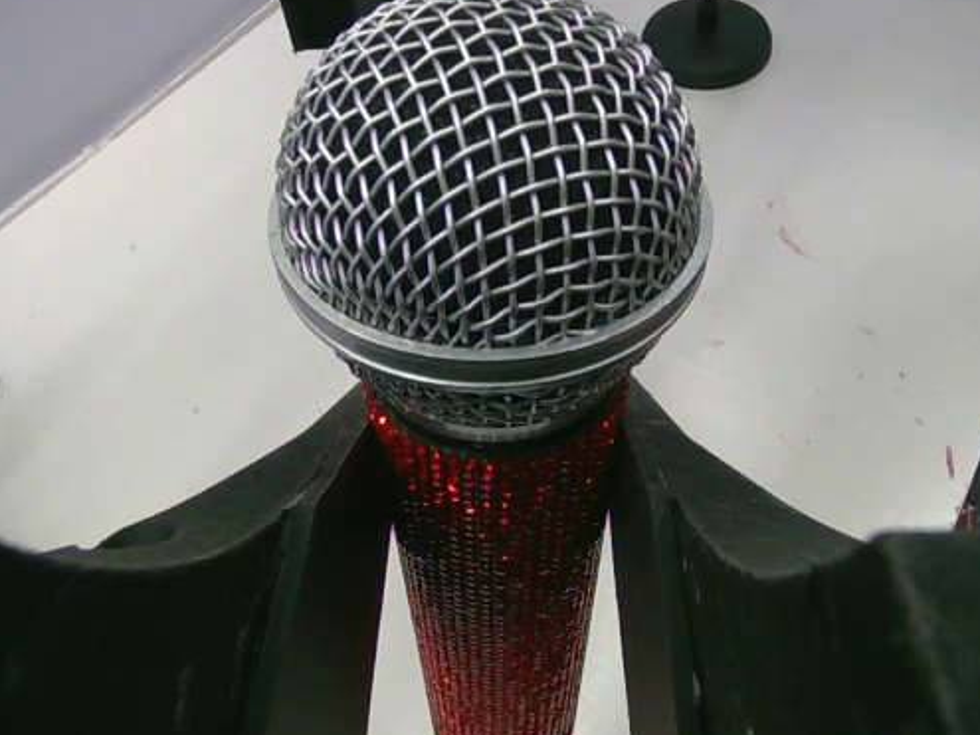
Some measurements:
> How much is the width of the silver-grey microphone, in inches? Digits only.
1.9
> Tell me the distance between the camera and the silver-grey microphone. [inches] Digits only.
3.0
